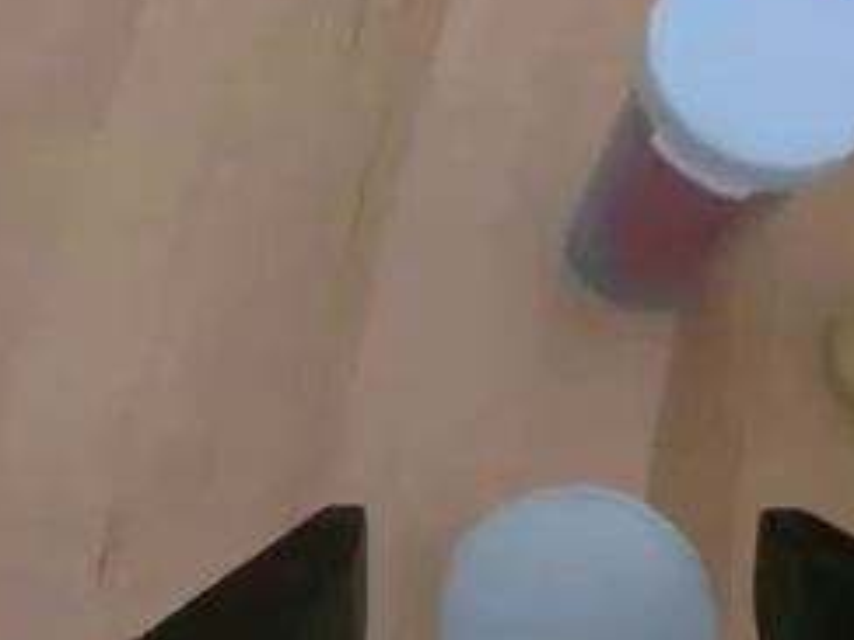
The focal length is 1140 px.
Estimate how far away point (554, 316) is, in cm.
17.1
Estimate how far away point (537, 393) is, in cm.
16.8
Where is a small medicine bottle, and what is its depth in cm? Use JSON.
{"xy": [750, 110], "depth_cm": 11.6}
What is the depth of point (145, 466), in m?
0.161
